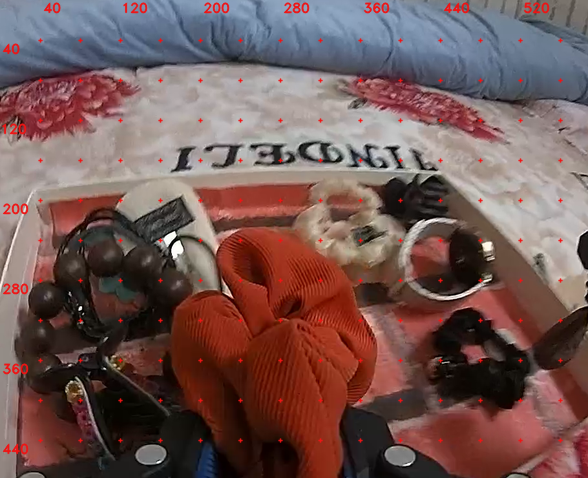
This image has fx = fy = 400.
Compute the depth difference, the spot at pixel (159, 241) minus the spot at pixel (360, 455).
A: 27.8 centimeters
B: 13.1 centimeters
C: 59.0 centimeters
B
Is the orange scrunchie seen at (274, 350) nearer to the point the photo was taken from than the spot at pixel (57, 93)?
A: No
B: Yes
B
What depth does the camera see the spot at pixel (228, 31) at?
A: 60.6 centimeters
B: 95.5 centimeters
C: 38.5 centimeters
A
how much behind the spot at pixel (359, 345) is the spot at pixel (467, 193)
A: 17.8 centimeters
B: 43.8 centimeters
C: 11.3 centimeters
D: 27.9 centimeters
D
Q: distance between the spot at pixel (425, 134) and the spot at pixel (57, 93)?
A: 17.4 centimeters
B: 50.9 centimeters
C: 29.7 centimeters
B
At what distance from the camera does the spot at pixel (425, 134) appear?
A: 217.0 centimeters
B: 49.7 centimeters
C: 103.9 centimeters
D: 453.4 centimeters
B
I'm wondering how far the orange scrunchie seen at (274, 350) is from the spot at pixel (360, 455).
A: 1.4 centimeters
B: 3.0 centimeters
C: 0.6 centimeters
B
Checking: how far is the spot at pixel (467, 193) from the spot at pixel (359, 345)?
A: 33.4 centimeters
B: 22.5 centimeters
A
